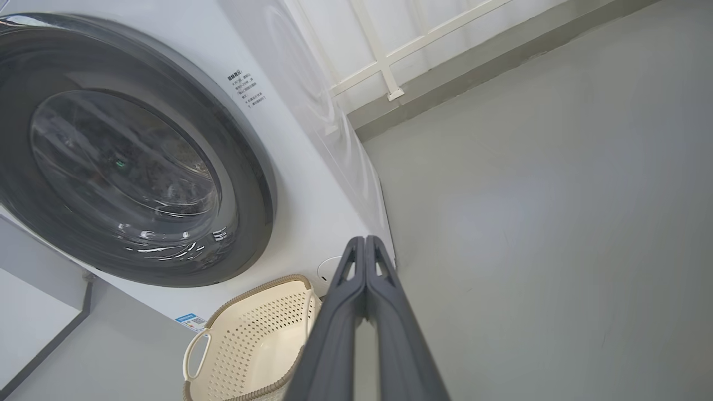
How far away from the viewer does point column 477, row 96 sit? Maybe 35.8in.
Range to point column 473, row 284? The camera is 17.8in from point column 473, row 284.
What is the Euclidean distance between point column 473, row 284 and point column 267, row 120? That's roughly 16.2in.
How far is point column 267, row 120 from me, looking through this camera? 14.1in.
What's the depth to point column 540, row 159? About 22.8in.
